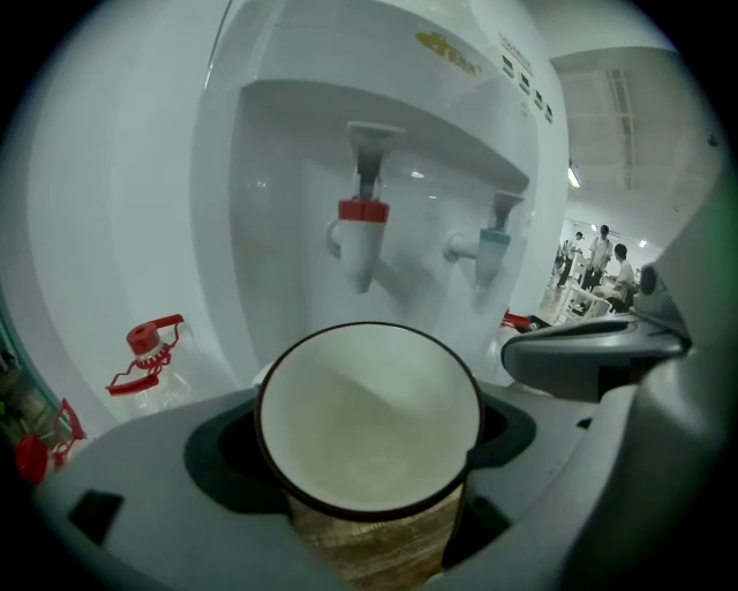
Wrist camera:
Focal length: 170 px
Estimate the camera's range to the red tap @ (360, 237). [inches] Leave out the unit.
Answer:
2.8
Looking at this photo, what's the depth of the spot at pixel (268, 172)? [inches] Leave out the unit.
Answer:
2.8
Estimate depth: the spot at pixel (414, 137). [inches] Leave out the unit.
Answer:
3.3
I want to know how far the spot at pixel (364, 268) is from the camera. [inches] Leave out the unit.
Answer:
3.2
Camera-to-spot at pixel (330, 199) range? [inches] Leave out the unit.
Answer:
3.6
